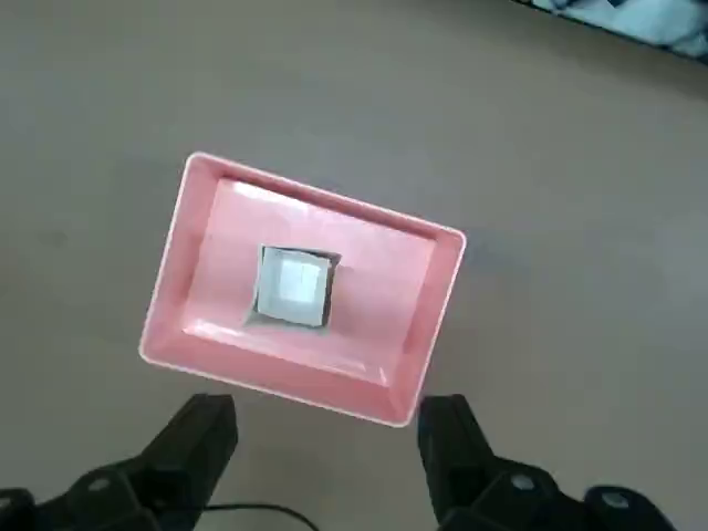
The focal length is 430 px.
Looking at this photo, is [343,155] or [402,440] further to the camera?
[402,440]

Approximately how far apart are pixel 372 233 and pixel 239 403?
11.67 inches

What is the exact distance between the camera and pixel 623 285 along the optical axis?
0.60 meters

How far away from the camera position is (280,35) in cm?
54.4

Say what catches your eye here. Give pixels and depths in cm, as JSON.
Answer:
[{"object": "pink tray", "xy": [409, 300], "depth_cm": 58.7}, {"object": "carton", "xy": [295, 285], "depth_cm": 43.6}]

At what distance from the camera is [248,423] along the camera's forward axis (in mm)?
594

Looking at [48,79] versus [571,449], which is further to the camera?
[571,449]

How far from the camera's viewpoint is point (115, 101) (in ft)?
1.78

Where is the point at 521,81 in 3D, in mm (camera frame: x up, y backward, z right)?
(251, -565, 218)

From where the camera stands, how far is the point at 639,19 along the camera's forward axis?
549 millimetres

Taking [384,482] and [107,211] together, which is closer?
[107,211]

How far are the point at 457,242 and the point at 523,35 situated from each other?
0.30m

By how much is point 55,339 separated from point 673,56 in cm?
91.2

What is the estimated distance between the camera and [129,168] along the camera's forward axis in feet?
1.81

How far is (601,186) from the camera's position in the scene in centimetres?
58.5

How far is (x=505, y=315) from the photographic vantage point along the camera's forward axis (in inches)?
23.51

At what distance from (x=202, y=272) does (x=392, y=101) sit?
33.7 centimetres

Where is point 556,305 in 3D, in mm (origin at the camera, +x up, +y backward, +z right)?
(-50, -599, 281)
